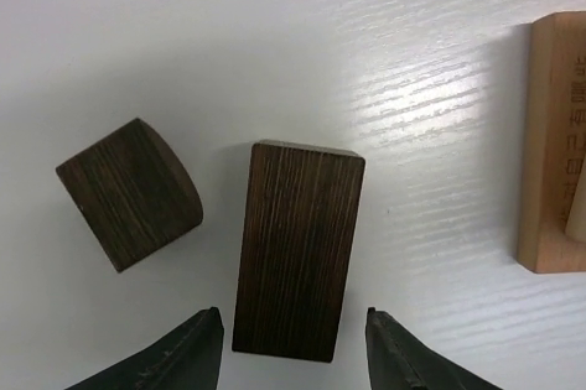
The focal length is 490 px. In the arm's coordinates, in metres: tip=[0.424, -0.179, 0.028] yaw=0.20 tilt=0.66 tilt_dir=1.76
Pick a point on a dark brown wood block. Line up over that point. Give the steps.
Dark brown wood block: pixel (304, 187)
Going straight down, the gripper lands at: (291, 322)
Gap right in the image: about 0.004 m
Gap up in the image: about 0.041 m
Image right, in the arm's axes = (cos(yaw), sin(yaw)) = (cos(0.20), sin(0.20)) = (0.980, 0.199)
Image up, in the arm's axes = (-sin(yaw), cos(yaw)) = (-0.199, 0.980)
Move = gap right * image right + gap up * image up = 0.004 * (0.980, 0.199) + 0.041 * (-0.199, 0.980) = (-0.004, 0.041) m
New position = tip + move = (0.424, -0.179) + (-0.004, 0.041) = (0.420, -0.138) m
Distance to move = sqrt((-0.004)^2 + 0.041^2) = 0.041 m
Already lined up (within 0.02 m)? 0.041 >= 0.02, so no
